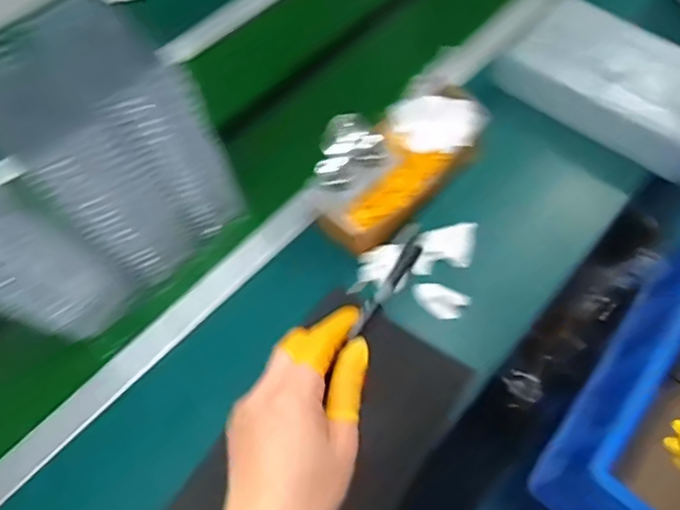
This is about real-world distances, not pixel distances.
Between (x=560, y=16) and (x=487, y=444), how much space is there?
0.65 m

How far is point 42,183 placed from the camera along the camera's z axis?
555 mm

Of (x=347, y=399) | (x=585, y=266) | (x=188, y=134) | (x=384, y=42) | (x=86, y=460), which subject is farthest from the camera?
(x=585, y=266)

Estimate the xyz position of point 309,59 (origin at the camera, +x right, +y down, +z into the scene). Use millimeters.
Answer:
(-43, -286, 804)

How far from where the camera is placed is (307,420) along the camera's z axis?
0.29m

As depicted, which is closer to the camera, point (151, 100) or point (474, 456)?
point (151, 100)

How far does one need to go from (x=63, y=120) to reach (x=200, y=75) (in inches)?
13.87

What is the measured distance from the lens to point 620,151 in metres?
0.73

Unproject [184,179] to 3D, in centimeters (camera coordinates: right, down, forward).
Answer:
(-17.2, -8.7, 64.9)

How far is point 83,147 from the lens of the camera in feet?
1.80

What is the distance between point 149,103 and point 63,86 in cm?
7.8

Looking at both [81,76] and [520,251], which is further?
[520,251]

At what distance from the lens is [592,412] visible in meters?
0.76

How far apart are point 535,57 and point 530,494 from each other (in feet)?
2.18

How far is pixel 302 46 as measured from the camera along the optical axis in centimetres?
79.9

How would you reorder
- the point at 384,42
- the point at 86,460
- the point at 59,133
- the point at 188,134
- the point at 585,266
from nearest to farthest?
1. the point at 59,133
2. the point at 188,134
3. the point at 384,42
4. the point at 86,460
5. the point at 585,266

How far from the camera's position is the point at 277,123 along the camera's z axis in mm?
857

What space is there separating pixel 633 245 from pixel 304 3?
65.6 centimetres

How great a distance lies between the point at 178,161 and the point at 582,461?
66.1cm

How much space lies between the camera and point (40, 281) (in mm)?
600

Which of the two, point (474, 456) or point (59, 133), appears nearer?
point (59, 133)

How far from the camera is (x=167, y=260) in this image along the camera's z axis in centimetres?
70.0

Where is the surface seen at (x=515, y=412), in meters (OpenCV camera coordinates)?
(0.271, 0.240, 0.845)
